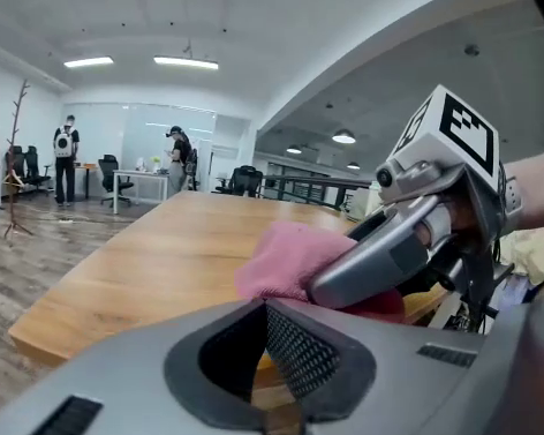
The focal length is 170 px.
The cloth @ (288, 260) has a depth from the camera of 125mm.
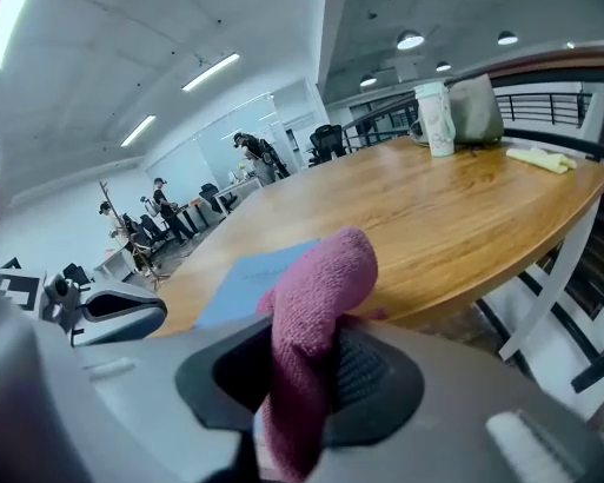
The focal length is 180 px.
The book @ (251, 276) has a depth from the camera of 235mm.
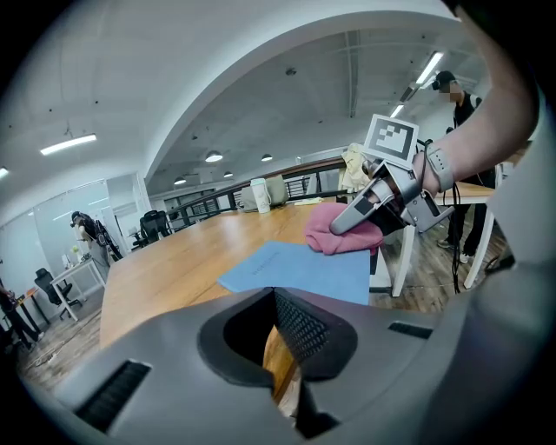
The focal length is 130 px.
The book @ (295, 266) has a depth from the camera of 197mm.
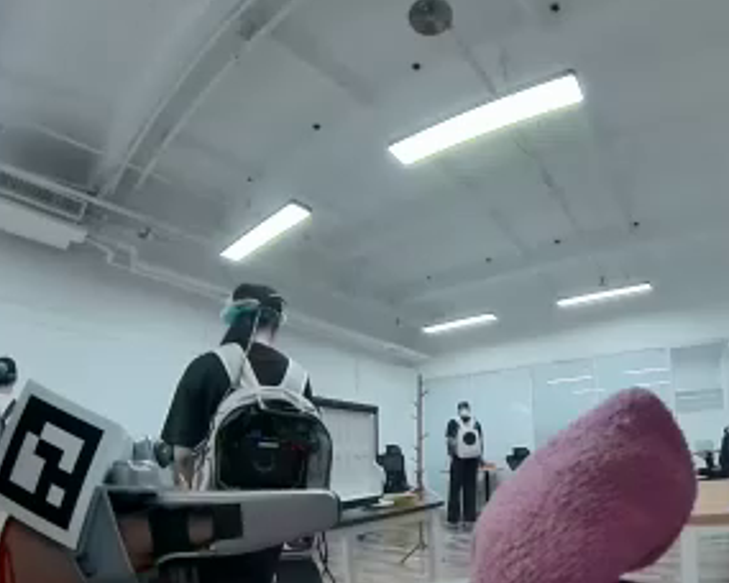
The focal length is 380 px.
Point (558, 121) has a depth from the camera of 3123mm.
